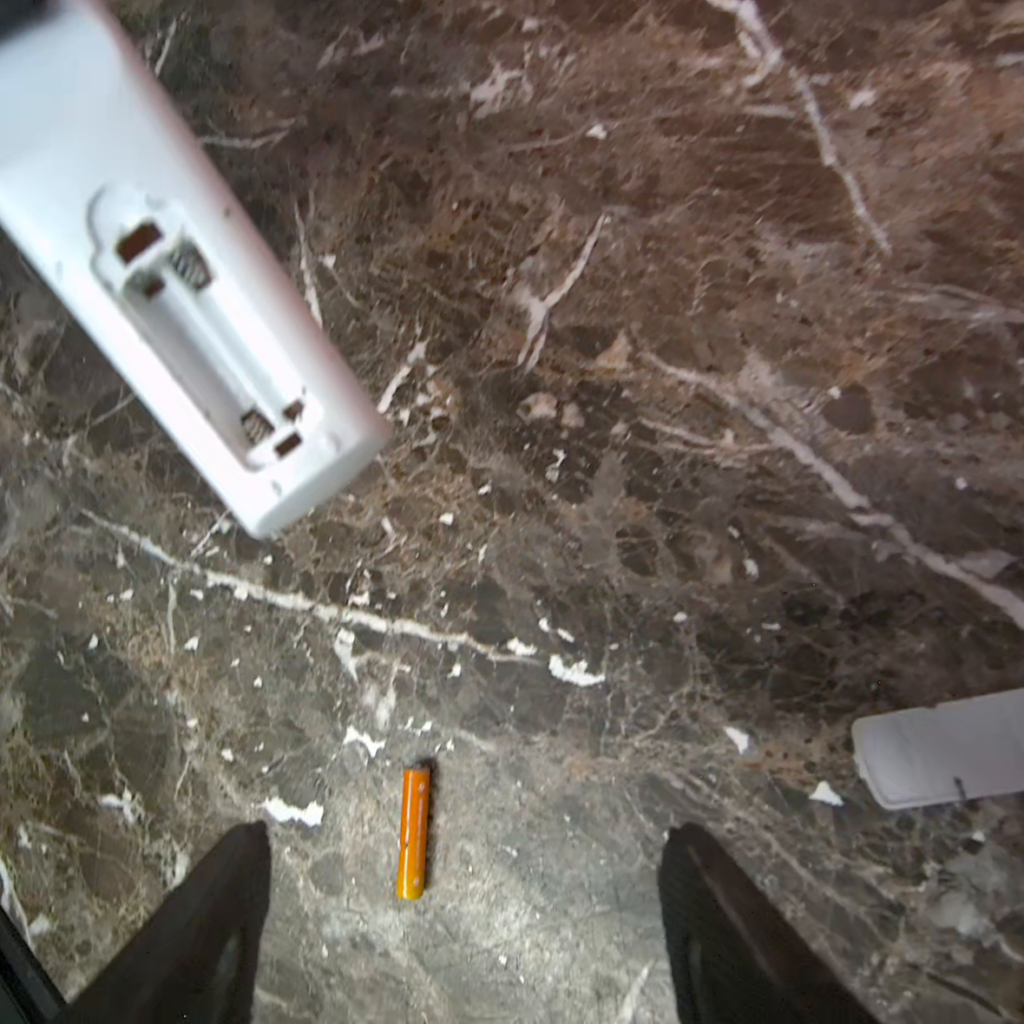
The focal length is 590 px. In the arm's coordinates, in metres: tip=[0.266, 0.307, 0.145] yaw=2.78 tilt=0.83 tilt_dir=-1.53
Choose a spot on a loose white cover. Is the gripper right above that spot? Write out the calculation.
Loose white cover: at (986, 745)
Spot straight below the gripper: (595, 769)
Error right in the picture ≈ 0.115 m
Error up in the picture ≈ 0.010 m
Picture right, in the arm's axes = (cos(yaw), sin(yaw)) = (cos(2.78), sin(2.78)) = (-0.935, 0.354)
Picture up, in the arm's axes = (-sin(yaw), cos(yaw)) = (-0.354, -0.935)
Move = error right * picture right + error up * picture up = 0.115 * (-0.935, 0.354) + 0.010 * (-0.354, -0.935) = (-0.111, 0.031) m
New position = tip + move = (0.266, 0.307) + (-0.111, 0.031) = (0.155, 0.338) m
Length of the move = sqrt((-0.111)^2 + 0.031^2) = 0.115 m
Lined up (within 0.02 m)? 0.115 >= 0.02, so no
